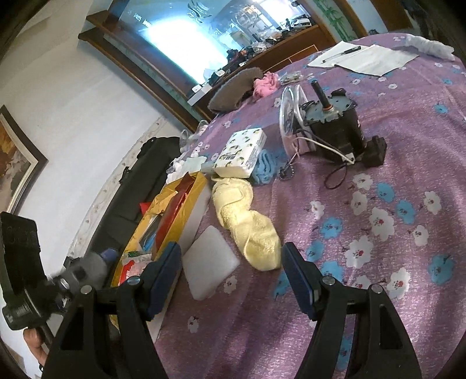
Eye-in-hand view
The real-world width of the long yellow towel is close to 1.6in.
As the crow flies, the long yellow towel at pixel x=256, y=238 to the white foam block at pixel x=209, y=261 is 2.6in.
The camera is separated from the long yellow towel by 6.7in.
